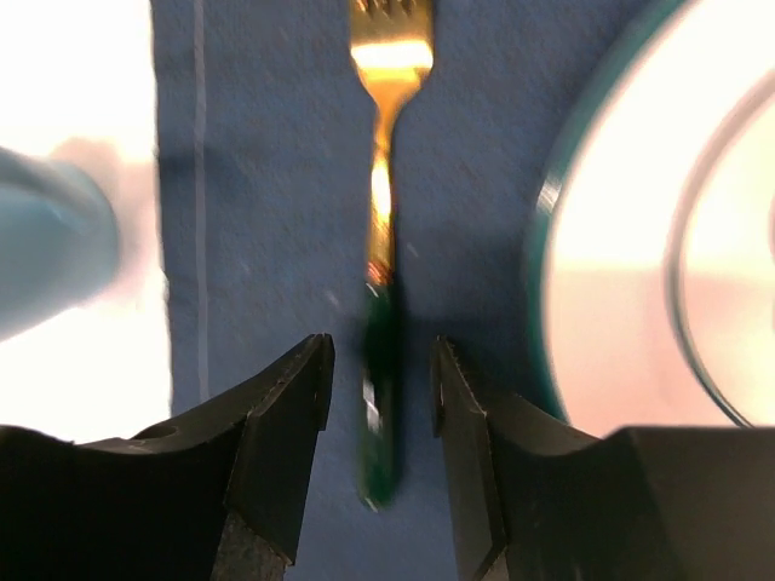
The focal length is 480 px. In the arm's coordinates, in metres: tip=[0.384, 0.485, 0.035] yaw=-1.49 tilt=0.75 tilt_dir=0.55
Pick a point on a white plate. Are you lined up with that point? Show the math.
White plate: pixel (630, 266)
Spot straight below the gripper: (382, 346)
Offset right in the image ~ 0.069 m
Offset up in the image ~ 0.030 m
Image right, in the arm's axes = (cos(yaw), sin(yaw)) = (cos(-1.49), sin(-1.49)) = (0.081, -0.997)
Image up, in the arm's axes = (-sin(yaw), cos(yaw)) = (0.997, 0.081)
Move = offset right * image right + offset up * image up = 0.069 * (0.081, -0.997) + 0.030 * (0.997, 0.081) = (0.035, -0.066) m
New position = tip + move = (0.384, 0.485) + (0.035, -0.066) = (0.419, 0.419) m
Length of the move = sqrt(0.035**2 + (-0.066)**2) = 0.075 m
Lined up (within 0.02 m)? 0.075 >= 0.02, so no
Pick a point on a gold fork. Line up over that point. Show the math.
Gold fork: pixel (386, 183)
Spot straight below the gripper: (382, 346)
Offset right in the image ~ 0.001 m
Offset up in the image ~ 0.050 m
Image right, in the arm's axes = (cos(yaw), sin(yaw)) = (cos(-1.49), sin(-1.49)) = (0.081, -0.997)
Image up, in the arm's axes = (-sin(yaw), cos(yaw)) = (0.997, 0.081)
Move = offset right * image right + offset up * image up = 0.001 * (0.081, -0.997) + 0.050 * (0.997, 0.081) = (0.050, 0.003) m
New position = tip + move = (0.384, 0.485) + (0.050, 0.003) = (0.434, 0.488) m
Length of the move = sqrt(0.050**2 + 0.003**2) = 0.050 m
Lined up before the move (within 0.02 m)? 0.050 >= 0.02, so no
